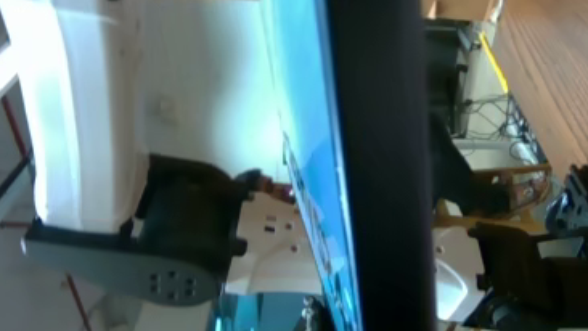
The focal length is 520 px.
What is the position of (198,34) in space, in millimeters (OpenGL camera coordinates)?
(-771, 1079, -4377)

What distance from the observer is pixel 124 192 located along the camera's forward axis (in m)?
0.339

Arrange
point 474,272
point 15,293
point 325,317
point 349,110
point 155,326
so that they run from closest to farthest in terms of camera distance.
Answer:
1. point 349,110
2. point 325,317
3. point 474,272
4. point 15,293
5. point 155,326

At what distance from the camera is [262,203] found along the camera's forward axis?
402 mm

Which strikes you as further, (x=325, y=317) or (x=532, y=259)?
(x=532, y=259)

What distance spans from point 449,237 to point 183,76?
4402 mm

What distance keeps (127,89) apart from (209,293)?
15.6 centimetres

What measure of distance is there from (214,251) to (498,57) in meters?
0.657

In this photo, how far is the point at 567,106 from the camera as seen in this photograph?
583 mm

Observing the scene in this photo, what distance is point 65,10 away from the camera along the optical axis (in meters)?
0.247

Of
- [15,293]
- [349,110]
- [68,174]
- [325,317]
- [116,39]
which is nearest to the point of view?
[349,110]

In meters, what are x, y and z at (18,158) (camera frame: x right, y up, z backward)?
(-2.151, 0.063, -4.404)

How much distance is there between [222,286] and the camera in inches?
14.77

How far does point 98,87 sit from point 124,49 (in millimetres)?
25

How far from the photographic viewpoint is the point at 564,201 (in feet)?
1.760

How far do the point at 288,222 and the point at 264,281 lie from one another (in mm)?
47

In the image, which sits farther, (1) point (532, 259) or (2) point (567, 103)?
(2) point (567, 103)

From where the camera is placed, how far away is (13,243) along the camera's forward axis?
14.087 feet

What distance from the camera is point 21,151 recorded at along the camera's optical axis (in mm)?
4416

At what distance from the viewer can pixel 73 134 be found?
11.95 inches

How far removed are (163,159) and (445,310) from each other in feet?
0.833

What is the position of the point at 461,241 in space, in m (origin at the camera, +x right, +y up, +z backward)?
(0.138, -0.063, -0.416)

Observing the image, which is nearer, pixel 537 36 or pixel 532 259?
pixel 532 259
